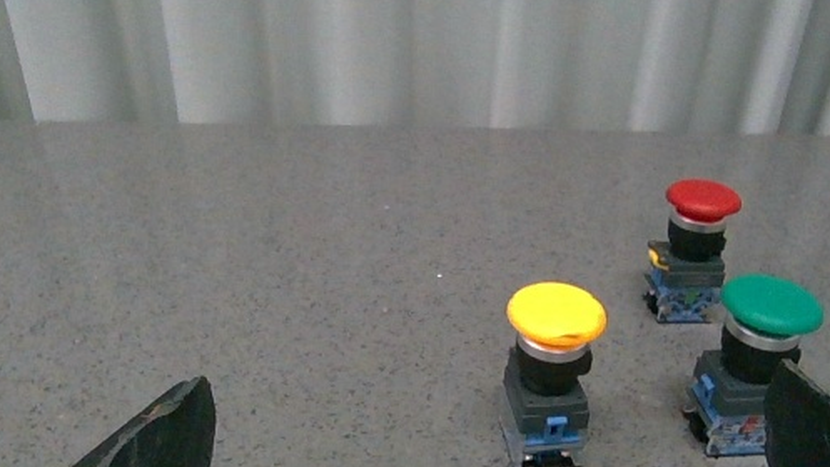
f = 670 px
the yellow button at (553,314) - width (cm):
3.7
